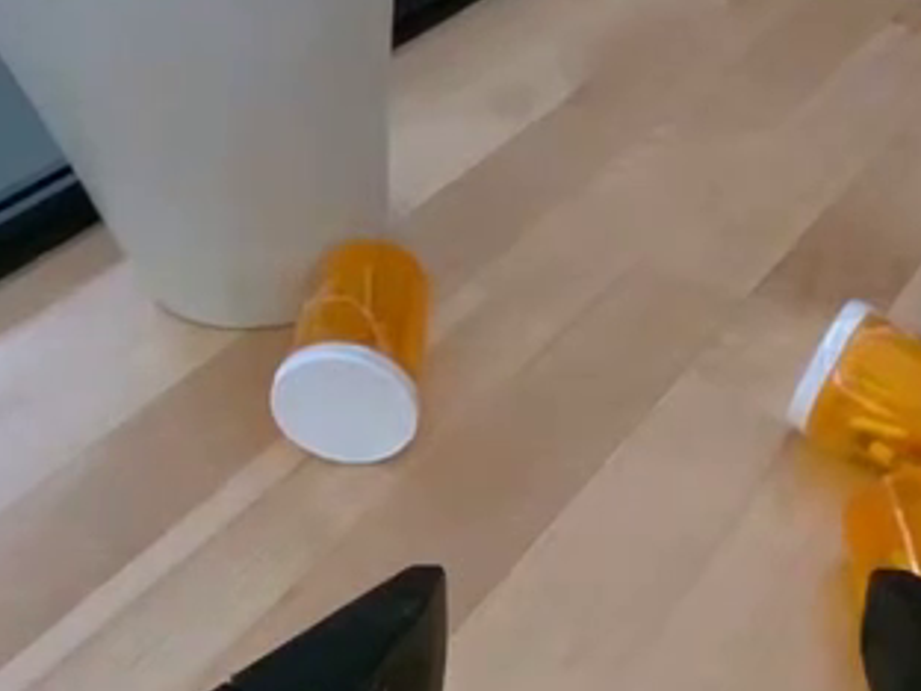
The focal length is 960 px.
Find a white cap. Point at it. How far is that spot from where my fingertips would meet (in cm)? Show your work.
Where the fingertips would meet: at (655, 629), depth ≈ 11.0 cm
White cap: at (343, 397), depth ≈ 29.2 cm
Ahead = object depth - fingertip depth = 29.2 - 11.0 = 18.2 cm
Right of the fingertips ≈ -7.8 cm
Down from the fingertips ≈ -3.9 cm
Distance = √(ahead² + right² + down²) = √(18.2² + (-7.8)² + (-3.9)²) = 20.2 cm
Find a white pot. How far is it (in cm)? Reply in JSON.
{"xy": [193, 54], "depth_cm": 26.2}
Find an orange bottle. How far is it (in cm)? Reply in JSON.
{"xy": [895, 406], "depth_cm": 29.5}
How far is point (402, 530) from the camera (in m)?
0.296
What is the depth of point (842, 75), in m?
0.494
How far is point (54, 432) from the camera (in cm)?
31.8
